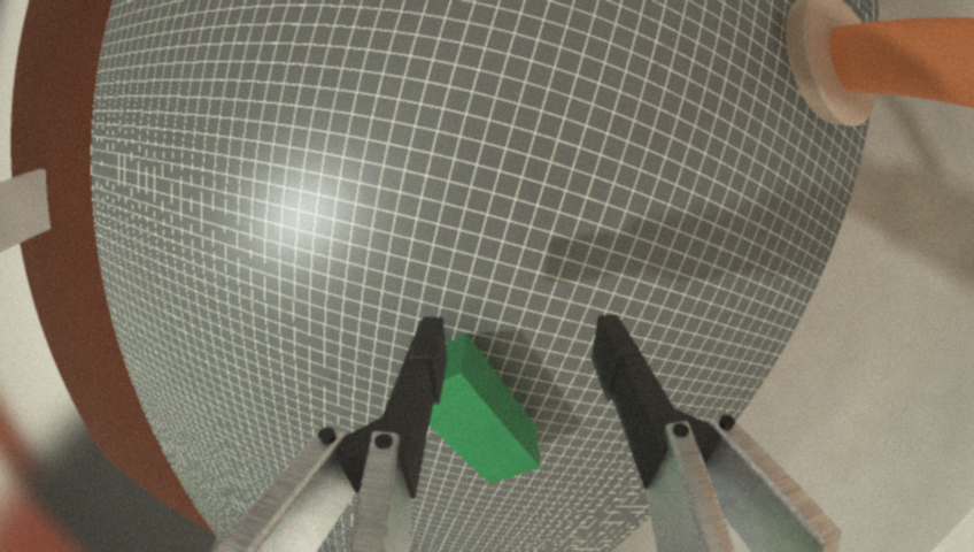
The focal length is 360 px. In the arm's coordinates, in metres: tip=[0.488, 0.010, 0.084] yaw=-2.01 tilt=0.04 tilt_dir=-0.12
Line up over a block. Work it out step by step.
Block: pixel (482, 416)
Where the gripper would land: (514, 276)
Error right in the image ≈ -0.016 m
Error up in the image ≈ -0.066 m
Image right, in the arm's axes = (cos(yaw), sin(yaw)) = (cos(-2.01), sin(-2.01)) = (-0.425, -0.905)
Image up, in the arm's axes = (-sin(yaw), cos(yaw)) = (0.905, -0.425)
Move = error right × image right + error up × image up = -0.016 × (-0.425, -0.905) + (-0.066) × (0.905, -0.425) = (-0.053, 0.043) m
New position = tip + move = (0.488, 0.010) + (-0.053, 0.043) = (0.435, 0.053) m
Length of the move = √((-0.053)² + 0.043²) = 0.068 m
Lined up before moving (within 0.02 m)? 0.068 ≥ 0.02, so no
